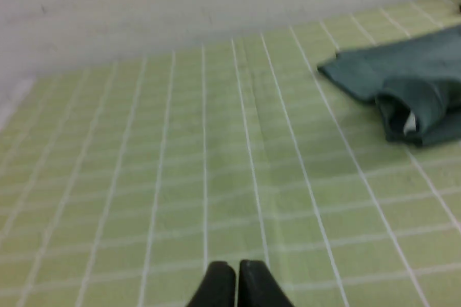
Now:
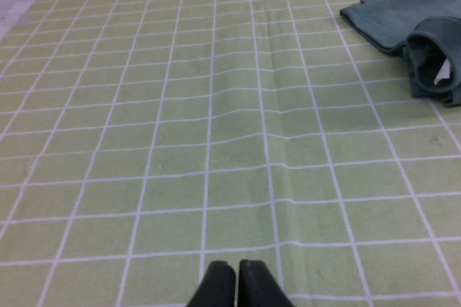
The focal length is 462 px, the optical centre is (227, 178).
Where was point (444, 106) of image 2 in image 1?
[416, 147]
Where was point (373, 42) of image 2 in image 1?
[348, 94]
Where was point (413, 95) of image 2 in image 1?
[388, 139]
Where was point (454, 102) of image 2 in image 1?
[424, 144]
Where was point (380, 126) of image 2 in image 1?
[359, 171]
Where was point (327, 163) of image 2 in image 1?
[313, 210]
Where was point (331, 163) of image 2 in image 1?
[317, 209]
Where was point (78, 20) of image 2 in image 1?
[79, 94]
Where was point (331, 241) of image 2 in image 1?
[320, 282]
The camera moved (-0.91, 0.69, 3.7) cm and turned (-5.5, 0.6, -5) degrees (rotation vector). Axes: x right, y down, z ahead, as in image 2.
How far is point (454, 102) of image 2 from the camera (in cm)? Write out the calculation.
Match in image 1: (424, 144)
Lens distortion: small
With the camera's turn undone = (424, 144) rotated by (5.5, -0.6, 5) degrees = (424, 117)
Shift in x = 424 - 454 = -30 px
Pixels from centre = 424 - 227 = 197 px
Depth = (focal length * move right - pixels from centre * move ahead) / shift = (462 * (-0.91) - 197 * 3.7) / (-30) = (-420.42 - 728.9) / (-30) = -1149.32 / (-30) = 38.3 cm
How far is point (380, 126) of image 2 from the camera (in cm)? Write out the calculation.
Match in image 1: (359, 171)
Lens distortion: small
With the camera's turn undone = (359, 171) rotated by (5.5, -0.6, 5) degrees = (356, 138)
Shift in x = 356 - 380 = -24 px
Pixels from centre = 356 - 227 = 129 px
Depth = (focal length * move right - pixels from centre * move ahead) / shift = (462 * (-0.91) - 129 * 3.7) / (-24) = (-420.42 - 477.3) / (-24) = -897.72 / (-24) = 37.4 cm
